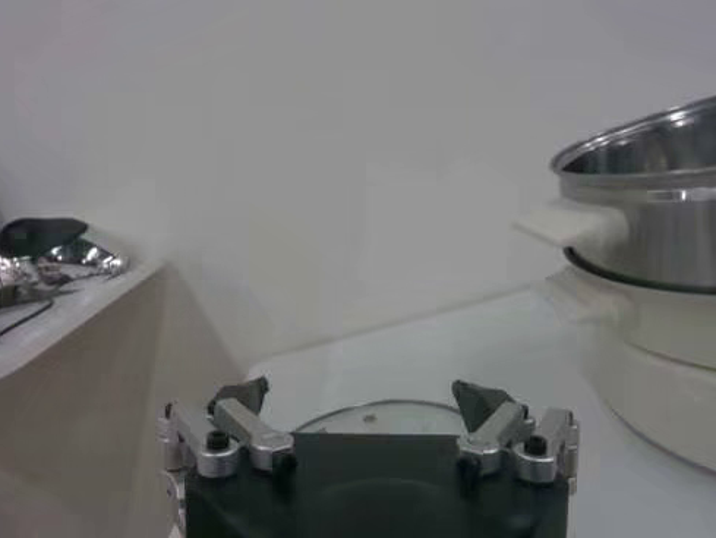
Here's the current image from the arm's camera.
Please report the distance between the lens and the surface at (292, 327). 75.1cm
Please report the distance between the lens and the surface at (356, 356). 67.7cm
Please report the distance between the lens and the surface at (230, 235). 71.7cm
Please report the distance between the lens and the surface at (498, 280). 71.8cm
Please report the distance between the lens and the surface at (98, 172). 69.9cm
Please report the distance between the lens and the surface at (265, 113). 66.9cm
